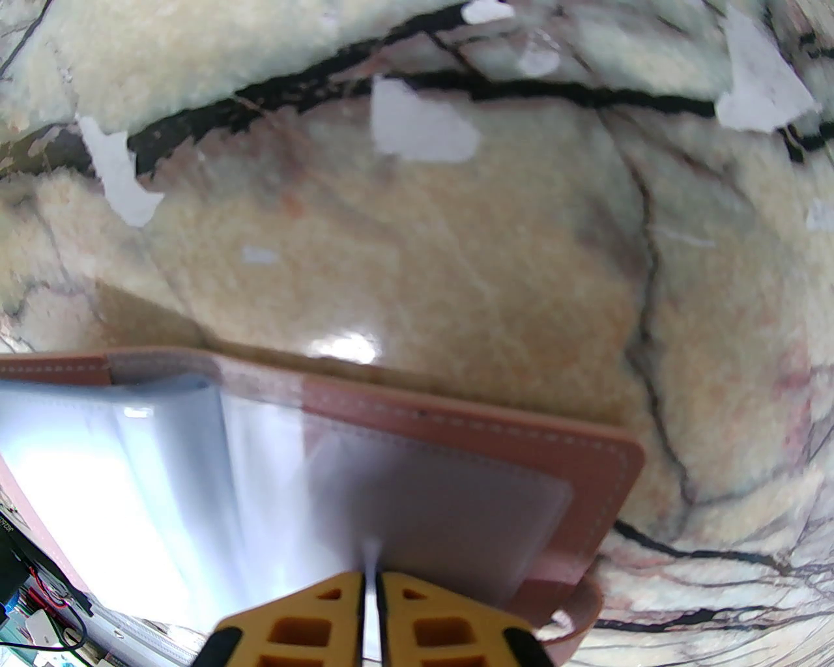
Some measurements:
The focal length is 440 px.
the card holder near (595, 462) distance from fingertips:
52 mm
